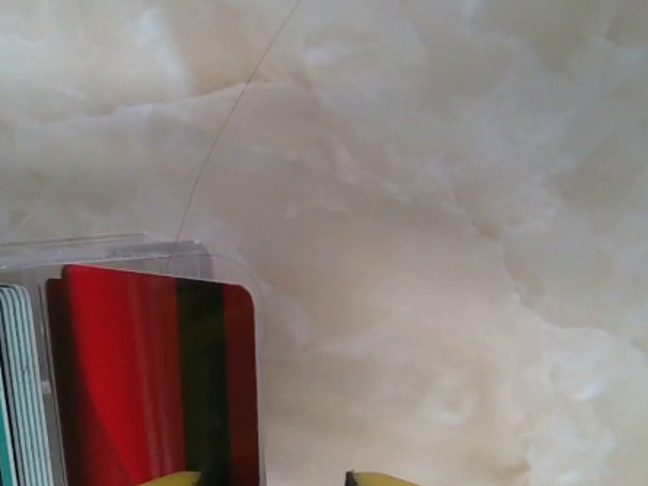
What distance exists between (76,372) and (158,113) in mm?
80

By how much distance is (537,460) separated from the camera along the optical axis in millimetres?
172

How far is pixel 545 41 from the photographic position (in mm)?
168

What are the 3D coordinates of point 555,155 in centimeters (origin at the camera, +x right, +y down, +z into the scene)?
(6.5, -2.4, 16.9)

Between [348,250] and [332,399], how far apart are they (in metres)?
0.043

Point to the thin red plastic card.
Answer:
[137,380]

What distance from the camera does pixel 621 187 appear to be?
17.2 cm

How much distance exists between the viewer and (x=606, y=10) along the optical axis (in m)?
0.170

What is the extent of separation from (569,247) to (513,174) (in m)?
0.027

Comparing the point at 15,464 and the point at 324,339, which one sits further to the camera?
the point at 324,339

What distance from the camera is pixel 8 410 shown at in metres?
0.102

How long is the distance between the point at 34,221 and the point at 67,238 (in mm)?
10

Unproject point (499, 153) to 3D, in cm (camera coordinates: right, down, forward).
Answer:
(4.9, -2.5, 16.8)

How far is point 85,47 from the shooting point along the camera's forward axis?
15.4 cm

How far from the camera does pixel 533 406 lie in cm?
17.1

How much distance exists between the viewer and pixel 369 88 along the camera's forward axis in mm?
163
